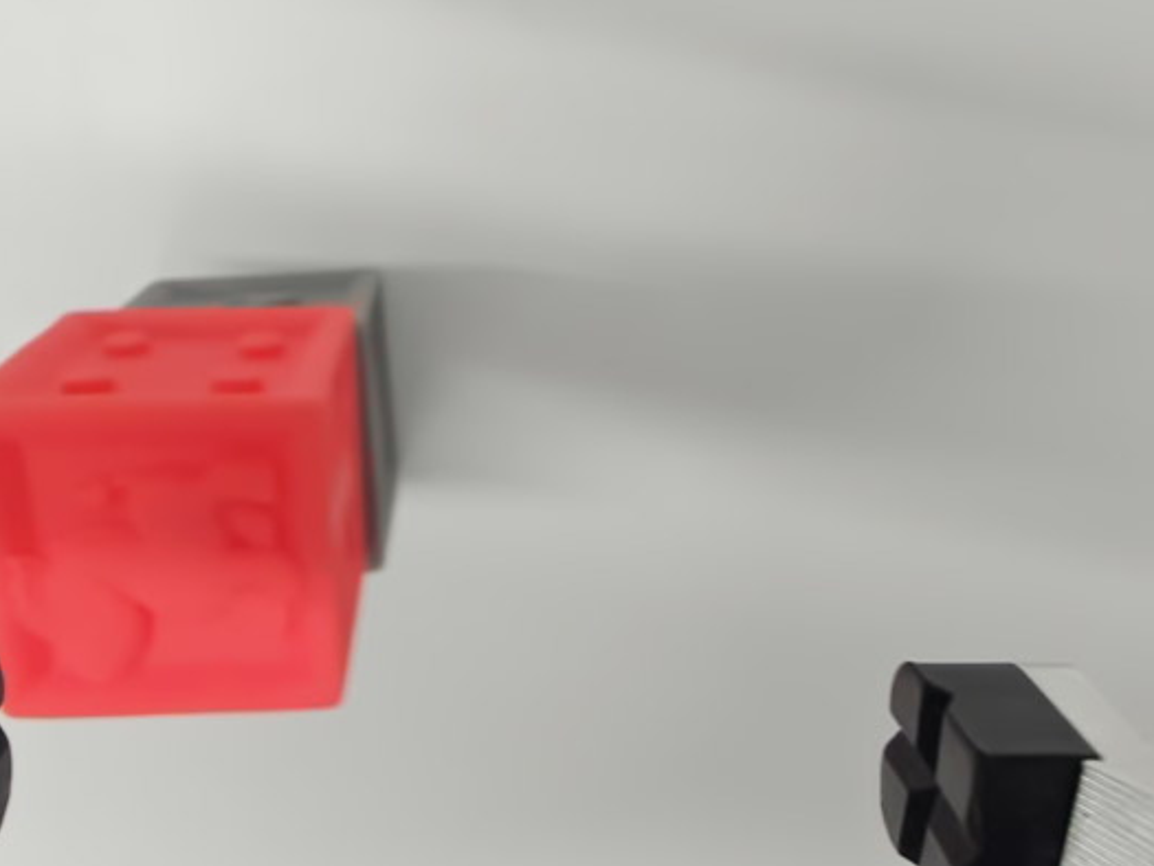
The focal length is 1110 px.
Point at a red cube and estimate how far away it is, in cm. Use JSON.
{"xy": [161, 460], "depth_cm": 16.8}
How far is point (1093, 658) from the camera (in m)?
0.292
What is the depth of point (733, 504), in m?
0.281
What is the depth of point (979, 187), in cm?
25.8
